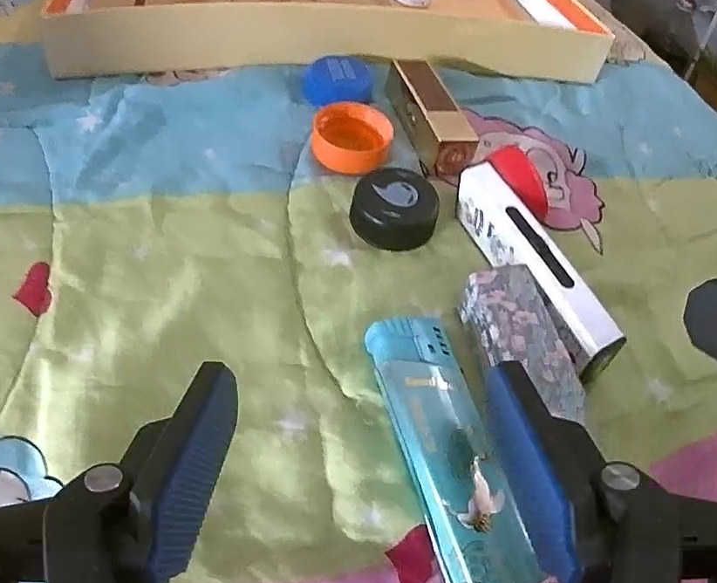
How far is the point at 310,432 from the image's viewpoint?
13.6cm

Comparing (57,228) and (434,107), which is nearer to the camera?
(57,228)

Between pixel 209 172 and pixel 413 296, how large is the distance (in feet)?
0.279

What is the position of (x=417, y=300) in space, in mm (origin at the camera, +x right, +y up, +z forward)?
(18, -3, 166)

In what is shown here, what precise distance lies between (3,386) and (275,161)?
123 mm

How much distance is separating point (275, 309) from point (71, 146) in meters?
0.108

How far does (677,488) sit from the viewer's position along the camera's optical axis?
13.6 cm

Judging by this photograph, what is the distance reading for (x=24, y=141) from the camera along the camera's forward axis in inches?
7.04

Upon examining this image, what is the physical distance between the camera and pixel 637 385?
157 mm

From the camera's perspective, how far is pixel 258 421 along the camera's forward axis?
0.135 m

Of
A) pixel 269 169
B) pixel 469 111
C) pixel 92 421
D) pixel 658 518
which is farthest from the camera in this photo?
pixel 469 111

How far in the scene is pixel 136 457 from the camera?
0.084m

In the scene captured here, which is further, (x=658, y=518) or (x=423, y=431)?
(x=423, y=431)

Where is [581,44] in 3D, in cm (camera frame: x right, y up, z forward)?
(12.3, 13.2, 25.2)

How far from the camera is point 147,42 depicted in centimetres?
20.4

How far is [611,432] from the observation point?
0.481 feet

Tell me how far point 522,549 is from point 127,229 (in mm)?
149

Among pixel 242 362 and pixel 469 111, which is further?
pixel 469 111

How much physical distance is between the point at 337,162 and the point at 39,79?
0.149 metres

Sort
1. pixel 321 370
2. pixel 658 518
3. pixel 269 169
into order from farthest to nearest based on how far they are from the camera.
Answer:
pixel 269 169 → pixel 321 370 → pixel 658 518

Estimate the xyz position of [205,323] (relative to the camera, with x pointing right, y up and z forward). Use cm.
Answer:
(-4.4, -1.0, 14.9)

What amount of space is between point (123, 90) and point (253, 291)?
0.379 ft

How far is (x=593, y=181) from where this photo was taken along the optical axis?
0.719ft
